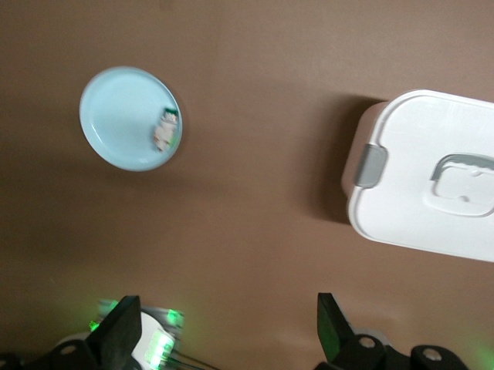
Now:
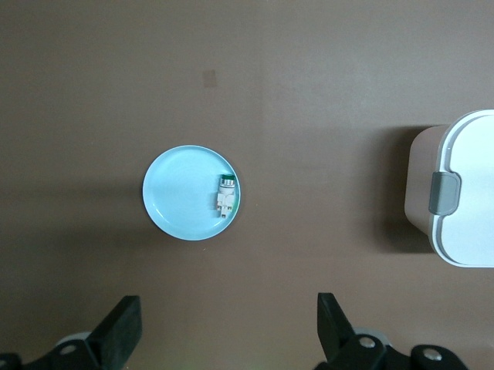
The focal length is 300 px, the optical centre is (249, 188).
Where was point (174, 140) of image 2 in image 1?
[121, 61]
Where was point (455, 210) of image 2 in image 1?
[377, 184]
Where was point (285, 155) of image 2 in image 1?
[234, 100]
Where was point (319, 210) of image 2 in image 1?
[259, 163]
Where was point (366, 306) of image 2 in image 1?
[288, 264]
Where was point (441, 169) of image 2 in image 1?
[371, 142]
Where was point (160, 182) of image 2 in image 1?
[101, 103]
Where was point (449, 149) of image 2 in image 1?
[383, 122]
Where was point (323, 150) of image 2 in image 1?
[273, 103]
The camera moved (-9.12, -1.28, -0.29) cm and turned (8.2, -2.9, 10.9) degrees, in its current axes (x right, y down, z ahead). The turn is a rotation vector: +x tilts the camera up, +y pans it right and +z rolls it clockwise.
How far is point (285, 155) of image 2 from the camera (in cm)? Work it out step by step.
In image 1: (234, 100)
Lens distortion: small
Corrected for the turn = (234, 100) rotated by (-8.2, 2.9, -10.9) degrees = (238, 148)
Shift in x = 238 - 285 = -47 px
Pixels from centre = 238 - 249 = -11 px
Depth = (focal length * move right - pixels from centre * move ahead) / shift = (300 * (-9.12) - (-11) * (-0.29)) / (-47) = (-2736 - 3.19) / (-47) = -2739.19 / (-47) = 58.3 cm
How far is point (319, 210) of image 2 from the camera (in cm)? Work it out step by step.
In image 1: (259, 163)
Lens distortion: small
Corrected for the turn = (259, 163) rotated by (-8.2, 2.9, -10.9) degrees = (273, 203)
Shift in x = 273 - 319 = -46 px
Pixels from centre = 273 - 249 = 24 px
Depth = (focal length * move right - pixels from centre * move ahead) / shift = (300 * (-9.12) - 24 * (-0.29)) / (-46) = (-2736 - (-6.96)) / (-46) = -2729.04 / (-46) = 59.3 cm
